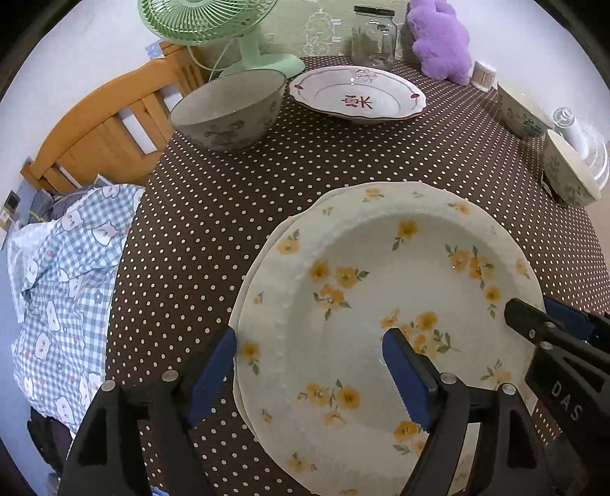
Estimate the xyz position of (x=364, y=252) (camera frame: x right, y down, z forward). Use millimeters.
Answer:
(35, -9, 142)

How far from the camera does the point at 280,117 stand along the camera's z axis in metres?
0.254

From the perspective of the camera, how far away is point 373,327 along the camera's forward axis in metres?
0.137

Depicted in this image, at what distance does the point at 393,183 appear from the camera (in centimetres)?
14.6

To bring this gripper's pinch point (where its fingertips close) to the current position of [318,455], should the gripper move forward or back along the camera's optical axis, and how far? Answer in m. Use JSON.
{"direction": "back", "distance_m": 0.040}

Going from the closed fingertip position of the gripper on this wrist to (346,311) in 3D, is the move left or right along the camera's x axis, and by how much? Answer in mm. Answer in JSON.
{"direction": "right", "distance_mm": 24}

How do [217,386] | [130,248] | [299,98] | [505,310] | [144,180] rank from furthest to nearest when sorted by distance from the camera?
[144,180] > [299,98] > [130,248] > [505,310] > [217,386]

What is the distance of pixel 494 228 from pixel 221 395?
227 mm

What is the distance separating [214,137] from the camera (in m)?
0.177

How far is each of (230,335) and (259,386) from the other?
30 mm

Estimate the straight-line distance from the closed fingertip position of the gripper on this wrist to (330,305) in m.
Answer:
0.020

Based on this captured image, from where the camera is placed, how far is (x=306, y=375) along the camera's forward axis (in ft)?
0.387

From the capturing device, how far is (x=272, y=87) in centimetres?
19.4

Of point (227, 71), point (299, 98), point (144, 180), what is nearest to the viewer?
point (299, 98)

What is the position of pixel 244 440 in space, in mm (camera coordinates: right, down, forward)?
(-44, 122, 126)

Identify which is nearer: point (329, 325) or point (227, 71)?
point (329, 325)

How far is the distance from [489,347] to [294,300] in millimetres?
136

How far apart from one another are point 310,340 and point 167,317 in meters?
0.122

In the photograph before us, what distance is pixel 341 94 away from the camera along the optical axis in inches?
10.23

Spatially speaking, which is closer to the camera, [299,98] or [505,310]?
[505,310]

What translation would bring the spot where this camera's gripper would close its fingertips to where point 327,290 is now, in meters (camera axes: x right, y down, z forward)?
(0.012, -0.020, 0.008)

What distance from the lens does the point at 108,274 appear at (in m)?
0.407

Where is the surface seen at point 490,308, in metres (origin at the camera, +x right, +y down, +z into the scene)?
(0.127, 0.029, 0.124)

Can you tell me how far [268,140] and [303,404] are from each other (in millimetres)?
253

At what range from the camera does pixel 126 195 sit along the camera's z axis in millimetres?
554

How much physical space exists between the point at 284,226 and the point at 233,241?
64 mm
